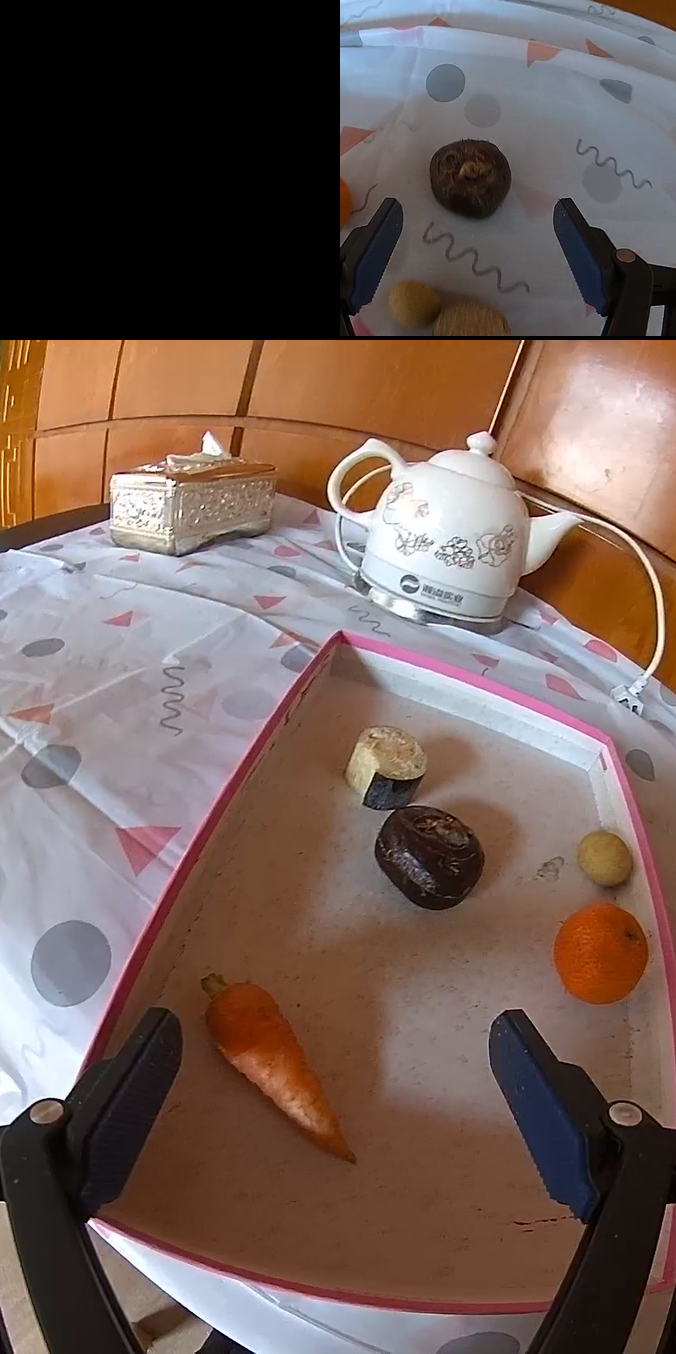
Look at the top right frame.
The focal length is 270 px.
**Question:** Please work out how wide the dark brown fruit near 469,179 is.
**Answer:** About 4.5 centimeters.

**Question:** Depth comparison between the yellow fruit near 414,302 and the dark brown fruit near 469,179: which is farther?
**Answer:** The dark brown fruit is the farther one.

